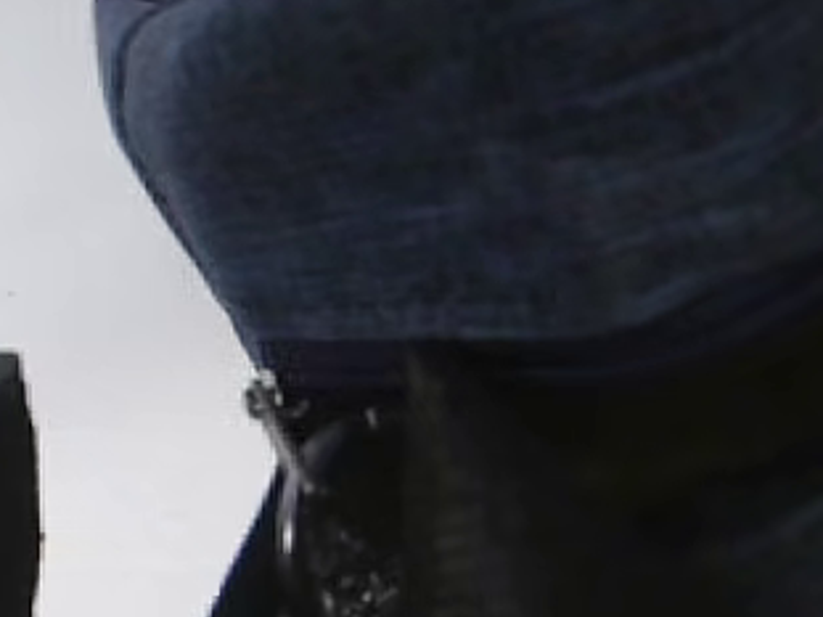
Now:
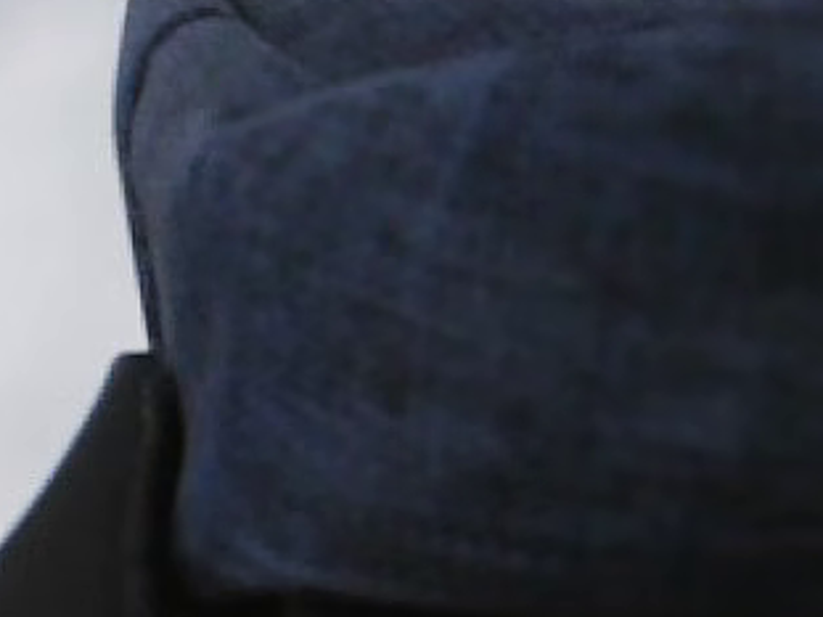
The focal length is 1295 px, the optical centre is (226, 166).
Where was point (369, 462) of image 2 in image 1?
moved
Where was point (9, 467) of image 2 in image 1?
out of view
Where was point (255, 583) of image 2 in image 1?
on the gripper
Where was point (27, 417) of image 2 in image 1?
out of view
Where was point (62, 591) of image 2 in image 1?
on the gripper
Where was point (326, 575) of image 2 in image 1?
on the gripper
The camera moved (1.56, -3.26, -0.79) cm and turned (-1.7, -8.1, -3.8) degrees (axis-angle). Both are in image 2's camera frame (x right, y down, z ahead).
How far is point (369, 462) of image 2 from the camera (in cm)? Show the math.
In image 1: it moved, so can't triangulate
Depth by eye ≈ 7.8 cm
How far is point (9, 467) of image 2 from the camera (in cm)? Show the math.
In image 1: out of view, so can't triangulate
Depth by eye ≈ 28.8 cm
